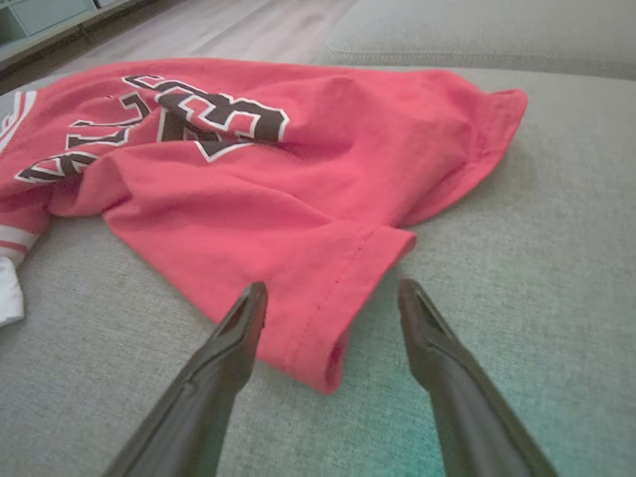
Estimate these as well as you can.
does the spot at pixel (124, 361) sit closer to the lens than the spot at pixel (551, 149) does
yes
Which one is less deep in the scene, the spot at pixel (481, 110) or the spot at pixel (67, 357)?
the spot at pixel (67, 357)
Pick the farther one: the spot at pixel (483, 239) or the spot at pixel (123, 167).
the spot at pixel (123, 167)
Report the depth value at the spot at pixel (379, 199).
about 0.153 m
The spot at pixel (123, 167) from the spot at pixel (124, 361), distance?
about 0.101 m
Estimate the distance that separates the spot at pixel (483, 239) and the spot at pixel (551, 149).
about 0.091 m
